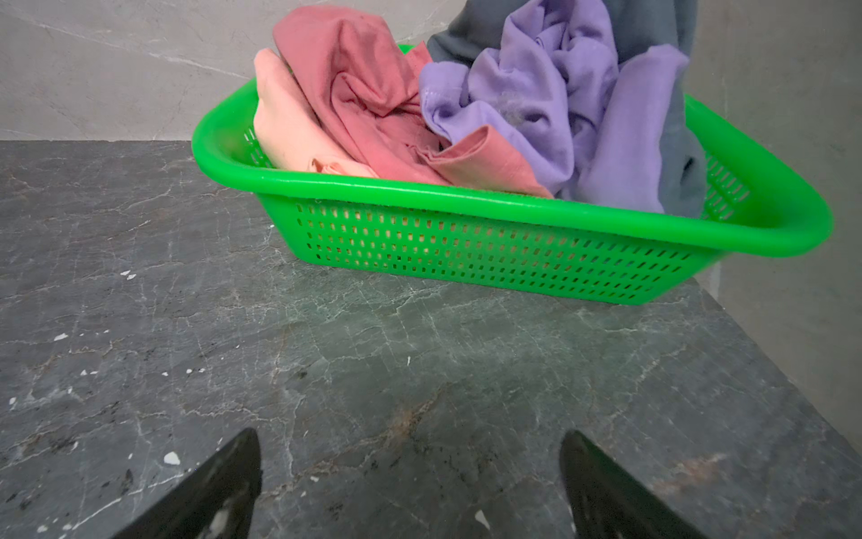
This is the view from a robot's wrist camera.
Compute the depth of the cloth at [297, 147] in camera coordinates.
about 7.9 inches
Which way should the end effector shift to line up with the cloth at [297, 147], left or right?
left
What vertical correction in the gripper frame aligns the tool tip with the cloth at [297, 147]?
up: 2.6 inches
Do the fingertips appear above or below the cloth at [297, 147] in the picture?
below
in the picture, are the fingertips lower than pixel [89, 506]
no
